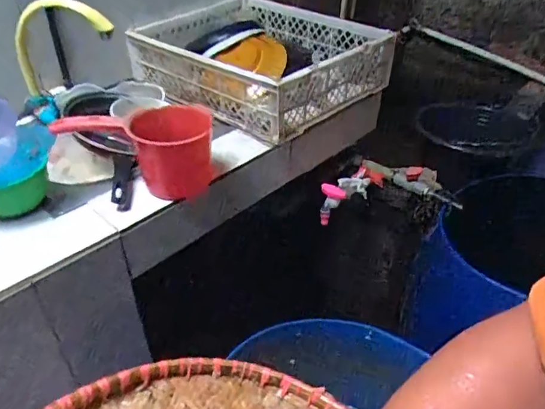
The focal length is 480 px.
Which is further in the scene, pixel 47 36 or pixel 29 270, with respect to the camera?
pixel 47 36

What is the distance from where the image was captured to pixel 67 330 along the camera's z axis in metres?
0.74

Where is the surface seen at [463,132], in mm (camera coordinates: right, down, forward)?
(536, -201, 1335)

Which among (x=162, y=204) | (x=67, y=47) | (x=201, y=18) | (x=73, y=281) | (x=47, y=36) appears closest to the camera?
(x=73, y=281)

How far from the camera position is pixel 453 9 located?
5.637ft

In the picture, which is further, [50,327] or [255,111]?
[255,111]

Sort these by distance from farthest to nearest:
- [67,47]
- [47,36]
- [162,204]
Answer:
[67,47] → [47,36] → [162,204]

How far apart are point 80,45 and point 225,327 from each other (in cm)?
76.6

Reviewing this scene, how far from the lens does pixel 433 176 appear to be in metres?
1.10

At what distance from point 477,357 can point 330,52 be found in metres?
0.96

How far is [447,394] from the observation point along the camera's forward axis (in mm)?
337

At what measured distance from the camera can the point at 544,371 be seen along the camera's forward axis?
32.9cm

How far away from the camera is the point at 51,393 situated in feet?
2.44

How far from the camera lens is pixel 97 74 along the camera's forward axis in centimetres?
118.5

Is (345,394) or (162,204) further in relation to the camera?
(345,394)

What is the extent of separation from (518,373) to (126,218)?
59.8 centimetres

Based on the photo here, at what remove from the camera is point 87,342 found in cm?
76.9

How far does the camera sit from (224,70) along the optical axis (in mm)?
928

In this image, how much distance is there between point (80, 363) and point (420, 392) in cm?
61.0

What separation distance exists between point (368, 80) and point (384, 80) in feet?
0.14

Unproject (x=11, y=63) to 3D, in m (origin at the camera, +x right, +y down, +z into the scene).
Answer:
(-0.598, -0.322, 1.087)

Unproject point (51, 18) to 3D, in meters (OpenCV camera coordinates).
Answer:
(-0.451, -0.379, 0.971)

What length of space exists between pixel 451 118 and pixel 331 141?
41.7 cm
